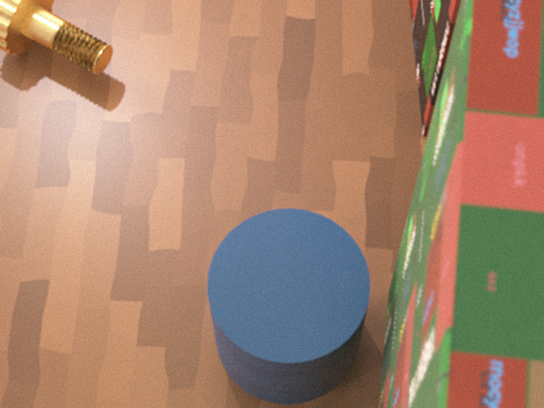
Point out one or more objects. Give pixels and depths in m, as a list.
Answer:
- bolt (49, 34): 0.437 m

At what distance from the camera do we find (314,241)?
0.372 meters

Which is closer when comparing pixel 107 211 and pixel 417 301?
pixel 417 301

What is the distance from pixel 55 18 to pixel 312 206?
0.369ft

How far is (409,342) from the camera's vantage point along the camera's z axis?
0.294 meters

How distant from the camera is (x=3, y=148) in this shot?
1.447 ft

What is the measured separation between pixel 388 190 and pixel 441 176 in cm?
18.1

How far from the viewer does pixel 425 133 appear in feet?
1.438

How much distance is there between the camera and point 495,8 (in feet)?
0.764

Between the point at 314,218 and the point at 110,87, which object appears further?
the point at 110,87

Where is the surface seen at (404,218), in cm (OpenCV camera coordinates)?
(4.6, 0.5, 43.0)

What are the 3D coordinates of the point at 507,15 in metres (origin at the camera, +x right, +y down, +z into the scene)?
(0.044, -0.035, 0.232)

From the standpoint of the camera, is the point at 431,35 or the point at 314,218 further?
the point at 431,35

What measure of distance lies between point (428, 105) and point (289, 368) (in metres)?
0.112

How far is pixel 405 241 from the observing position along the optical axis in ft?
1.153

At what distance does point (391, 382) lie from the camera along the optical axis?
0.349 meters

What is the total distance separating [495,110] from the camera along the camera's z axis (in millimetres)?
225

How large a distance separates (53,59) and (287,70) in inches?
3.38
